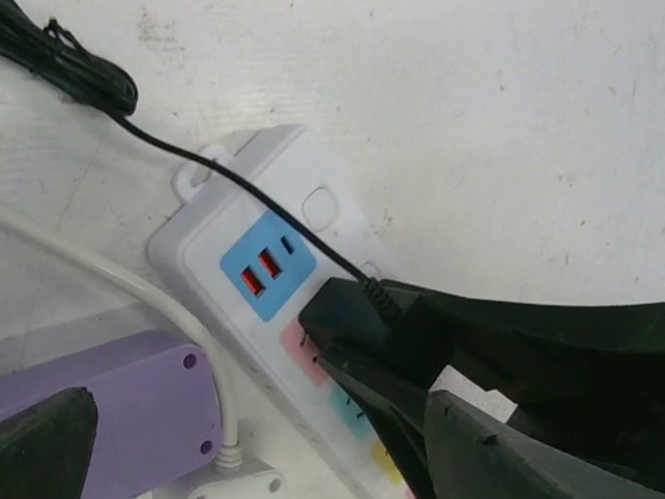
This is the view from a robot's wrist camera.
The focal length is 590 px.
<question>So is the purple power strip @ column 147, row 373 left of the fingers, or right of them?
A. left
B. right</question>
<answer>A</answer>
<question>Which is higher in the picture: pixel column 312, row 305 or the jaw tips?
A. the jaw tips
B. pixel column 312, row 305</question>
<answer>B</answer>
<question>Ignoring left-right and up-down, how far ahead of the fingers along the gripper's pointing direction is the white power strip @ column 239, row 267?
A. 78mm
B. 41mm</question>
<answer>A</answer>
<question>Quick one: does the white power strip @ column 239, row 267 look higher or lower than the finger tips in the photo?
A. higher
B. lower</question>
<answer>A</answer>
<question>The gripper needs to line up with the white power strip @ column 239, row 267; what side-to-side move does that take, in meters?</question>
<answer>Left by 0.010m</answer>
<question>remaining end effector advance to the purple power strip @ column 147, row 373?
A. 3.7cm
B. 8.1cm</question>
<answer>A</answer>
